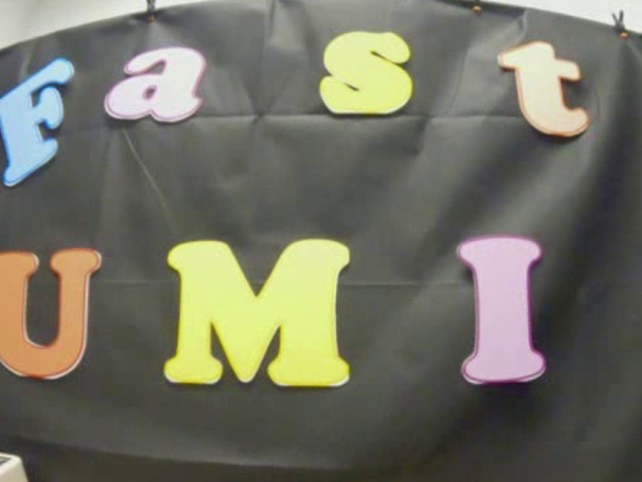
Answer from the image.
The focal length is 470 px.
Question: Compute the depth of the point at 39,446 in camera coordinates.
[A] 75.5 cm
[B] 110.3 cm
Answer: A

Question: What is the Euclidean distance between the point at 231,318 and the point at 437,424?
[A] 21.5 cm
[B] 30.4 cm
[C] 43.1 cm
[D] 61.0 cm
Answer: C

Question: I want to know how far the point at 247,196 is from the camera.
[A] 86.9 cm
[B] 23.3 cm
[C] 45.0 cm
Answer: A

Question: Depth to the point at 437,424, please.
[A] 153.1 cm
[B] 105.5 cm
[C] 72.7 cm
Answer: C

